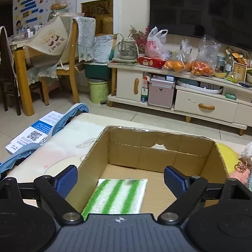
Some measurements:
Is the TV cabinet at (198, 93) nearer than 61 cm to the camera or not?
No
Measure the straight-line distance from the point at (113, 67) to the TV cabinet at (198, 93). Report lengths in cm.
~68.5 cm
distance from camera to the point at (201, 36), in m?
The depth is 1.145 m.
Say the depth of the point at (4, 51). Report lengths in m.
I'd say 1.010 m.
